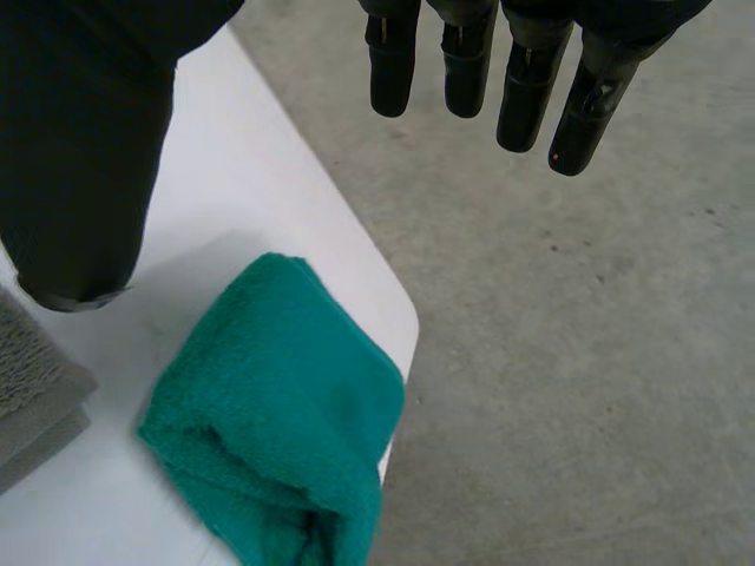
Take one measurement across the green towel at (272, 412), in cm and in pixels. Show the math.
Real size ≈ 16.0 cm
Opposite edges: (197, 326), (374, 529)
Apparent size = √((374 - 197)² + (529 - 326)²) = 269 px
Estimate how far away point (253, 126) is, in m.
0.510
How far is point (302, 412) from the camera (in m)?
0.278
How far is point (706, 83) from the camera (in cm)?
49.1
